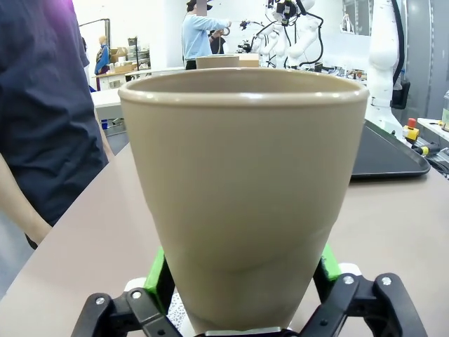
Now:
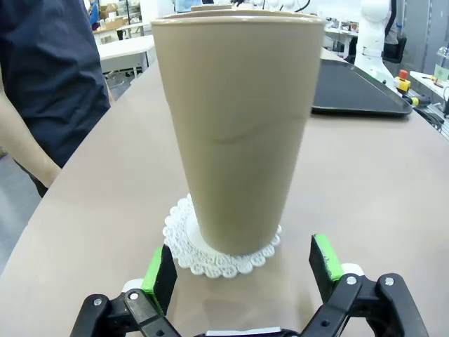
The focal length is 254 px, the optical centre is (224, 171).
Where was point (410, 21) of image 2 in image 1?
[413, 64]
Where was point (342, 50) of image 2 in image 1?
hidden
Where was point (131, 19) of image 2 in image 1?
[140, 65]
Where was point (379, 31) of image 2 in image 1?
[387, 79]
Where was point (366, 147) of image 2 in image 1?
[385, 218]
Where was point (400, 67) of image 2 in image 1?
[405, 112]
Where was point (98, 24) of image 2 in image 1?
[108, 68]
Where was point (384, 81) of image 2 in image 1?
[393, 132]
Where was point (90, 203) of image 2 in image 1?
[70, 283]
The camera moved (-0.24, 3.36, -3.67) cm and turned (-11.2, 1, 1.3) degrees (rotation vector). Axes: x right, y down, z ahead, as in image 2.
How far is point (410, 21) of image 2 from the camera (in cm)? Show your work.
In image 1: (413, 64)
Lens distortion: too large to triangulate
Depth ~ 262.3 cm
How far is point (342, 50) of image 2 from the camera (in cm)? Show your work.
In image 1: hidden, so can't triangulate
Depth ~ 227.8 cm
